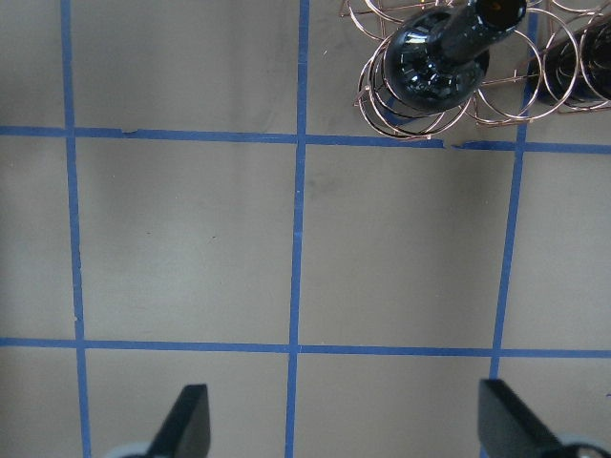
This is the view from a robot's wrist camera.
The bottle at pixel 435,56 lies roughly twenty-two centimetres from the fingertips.
